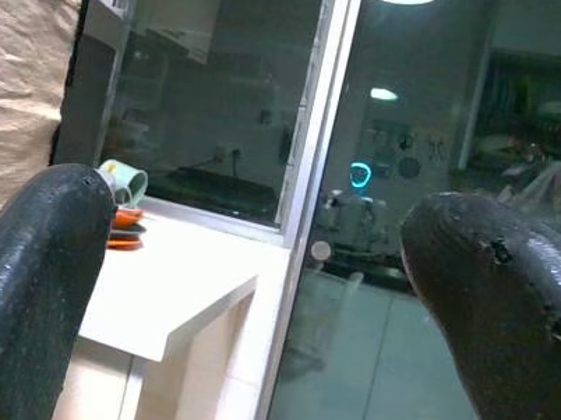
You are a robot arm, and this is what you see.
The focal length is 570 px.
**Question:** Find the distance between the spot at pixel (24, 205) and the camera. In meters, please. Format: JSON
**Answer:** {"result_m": 0.074}

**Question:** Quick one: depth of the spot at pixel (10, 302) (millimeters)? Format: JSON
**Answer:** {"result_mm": 59}

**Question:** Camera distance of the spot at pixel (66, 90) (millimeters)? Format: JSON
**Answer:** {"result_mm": 431}

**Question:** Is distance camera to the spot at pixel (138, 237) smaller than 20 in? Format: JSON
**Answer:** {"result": false}

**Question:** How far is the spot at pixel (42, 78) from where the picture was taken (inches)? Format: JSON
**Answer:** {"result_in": 15.6}

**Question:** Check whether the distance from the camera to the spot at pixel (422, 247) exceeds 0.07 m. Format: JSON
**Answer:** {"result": true}

